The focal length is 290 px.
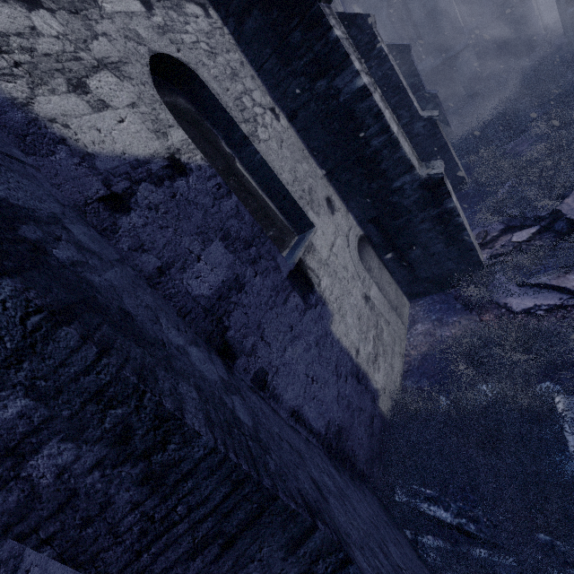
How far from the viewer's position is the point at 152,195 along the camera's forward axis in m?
2.44

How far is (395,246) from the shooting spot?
5.42 metres

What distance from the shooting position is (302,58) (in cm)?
405

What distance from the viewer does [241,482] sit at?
1.12 m

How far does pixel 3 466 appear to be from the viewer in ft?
2.89

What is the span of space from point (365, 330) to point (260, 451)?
3.23 metres

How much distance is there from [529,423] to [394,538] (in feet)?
6.44

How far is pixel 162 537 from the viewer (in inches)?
41.9

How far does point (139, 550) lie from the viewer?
1047mm

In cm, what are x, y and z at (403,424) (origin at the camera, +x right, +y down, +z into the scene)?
(156, 184, 384)

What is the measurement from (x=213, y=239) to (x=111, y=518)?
2178 millimetres

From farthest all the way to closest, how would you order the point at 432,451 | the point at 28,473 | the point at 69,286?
1. the point at 432,451
2. the point at 69,286
3. the point at 28,473

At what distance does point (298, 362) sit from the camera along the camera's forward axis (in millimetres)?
3104

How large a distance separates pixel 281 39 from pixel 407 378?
17.7ft

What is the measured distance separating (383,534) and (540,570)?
123cm

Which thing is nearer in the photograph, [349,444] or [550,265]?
[349,444]

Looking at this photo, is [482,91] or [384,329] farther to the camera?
[482,91]

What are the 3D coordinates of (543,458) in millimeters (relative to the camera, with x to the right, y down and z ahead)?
(2431, 1625, 2715)

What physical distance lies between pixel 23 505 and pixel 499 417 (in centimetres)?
396

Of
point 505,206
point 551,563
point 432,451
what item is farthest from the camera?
point 505,206

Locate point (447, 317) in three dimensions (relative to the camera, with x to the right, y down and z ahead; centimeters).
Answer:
(287, 54, 512)

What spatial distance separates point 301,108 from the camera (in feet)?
14.7
